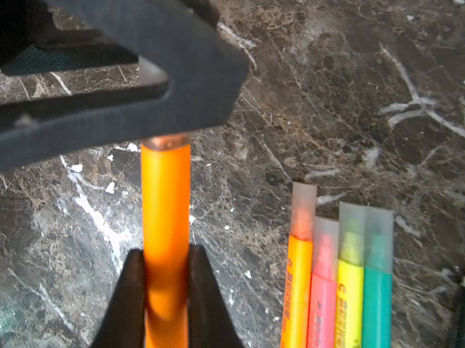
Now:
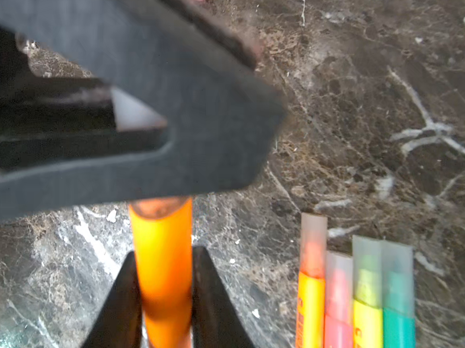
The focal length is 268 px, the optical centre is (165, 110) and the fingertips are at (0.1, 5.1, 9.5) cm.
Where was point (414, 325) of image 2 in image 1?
[391, 280]
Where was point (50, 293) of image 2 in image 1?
[51, 261]
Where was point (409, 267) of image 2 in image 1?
[390, 229]
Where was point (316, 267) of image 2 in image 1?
[305, 231]
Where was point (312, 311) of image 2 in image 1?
[300, 270]
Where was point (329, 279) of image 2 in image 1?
[317, 242]
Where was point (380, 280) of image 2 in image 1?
[363, 241]
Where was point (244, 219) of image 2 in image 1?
[239, 188]
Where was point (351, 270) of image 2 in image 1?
[337, 233]
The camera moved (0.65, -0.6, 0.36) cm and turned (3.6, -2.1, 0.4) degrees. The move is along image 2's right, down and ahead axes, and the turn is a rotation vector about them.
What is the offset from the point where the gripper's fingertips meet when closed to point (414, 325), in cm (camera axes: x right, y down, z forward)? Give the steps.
Same point in image 1: (391, 280)
Lens distortion: small, but non-square pixels can throw off triangulation
Depth by eye ≈ 16.2 cm
Right of the camera ≈ 15.1 cm
Down from the camera ≈ 12.2 cm
From the fingertips = (right, down, depth) - fingertips = (15.1, 12.2, 16.2) - (0.1, 5.1, 9.5) = (15.0, 7.1, 6.7) cm
Is that point where the fingertips would close? no
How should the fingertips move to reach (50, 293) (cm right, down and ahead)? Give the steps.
Same point in image 1: (51, 261)
Lens distortion: small, but non-square pixels can throw off triangulation
Depth by eye ≈ 23.7 cm
Right of the camera ≈ -10.2 cm
Down from the camera ≈ 15.2 cm
From the fingertips = (right, down, depth) - fingertips = (-10.2, 15.2, 23.7) - (0.1, 5.1, 9.5) = (-10.3, 10.1, 14.2) cm
Is that point where the fingertips would close? no
